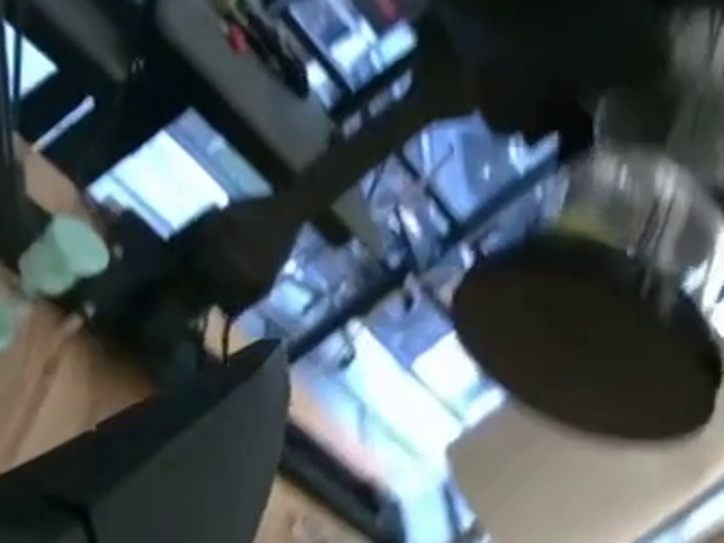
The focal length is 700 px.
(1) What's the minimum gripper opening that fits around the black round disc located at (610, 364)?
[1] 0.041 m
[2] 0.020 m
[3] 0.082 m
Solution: 1
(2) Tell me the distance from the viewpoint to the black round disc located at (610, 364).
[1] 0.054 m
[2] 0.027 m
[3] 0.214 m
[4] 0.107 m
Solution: 4
